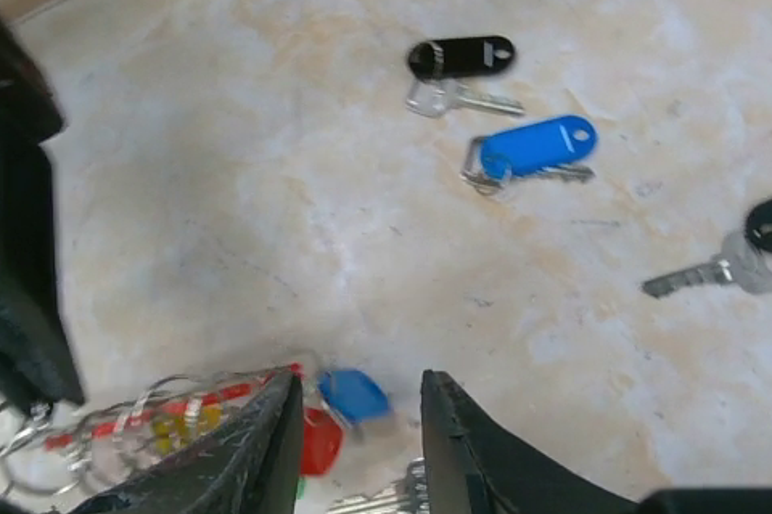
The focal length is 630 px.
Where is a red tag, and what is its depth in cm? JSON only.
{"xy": [320, 439], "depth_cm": 24.2}
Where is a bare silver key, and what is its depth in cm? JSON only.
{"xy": [381, 503], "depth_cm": 23.6}
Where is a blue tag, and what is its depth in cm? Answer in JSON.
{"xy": [349, 394], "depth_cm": 24.7}
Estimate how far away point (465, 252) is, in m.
0.259
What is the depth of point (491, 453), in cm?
9.2
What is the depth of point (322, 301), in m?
0.265
